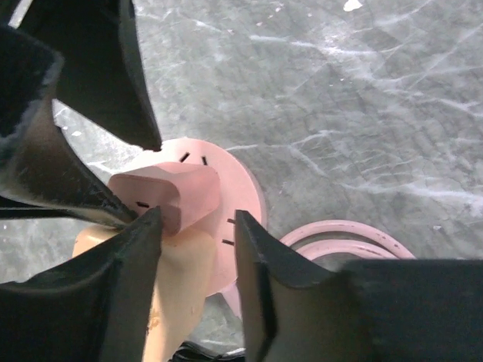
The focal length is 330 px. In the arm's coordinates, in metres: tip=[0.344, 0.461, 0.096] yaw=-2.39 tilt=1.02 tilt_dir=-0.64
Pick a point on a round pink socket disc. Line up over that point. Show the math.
Round pink socket disc: at (187, 151)
Spot straight below the gripper: (237, 217)
Gap right in the picture: about -0.031 m
Gap up in the picture: about 0.045 m
Picture right, in the arm's axes = (cos(yaw), sin(yaw)) = (cos(-2.39), sin(-2.39)) = (-0.731, -0.683)
Picture up, in the arm's axes = (-sin(yaw), cos(yaw)) = (0.683, -0.731)
Move = gap right * picture right + gap up * picture up = -0.031 * (-0.731, -0.683) + 0.045 * (0.683, -0.731) = (0.053, -0.012) m
Goal = tip + move = (0.344, 0.461) + (0.053, -0.012) = (0.397, 0.449) m
Length of the move = sqrt(0.053^2 + (-0.012)^2) = 0.054 m
Lined up to begin with (within 0.02 m)? 0.054 >= 0.02, so no
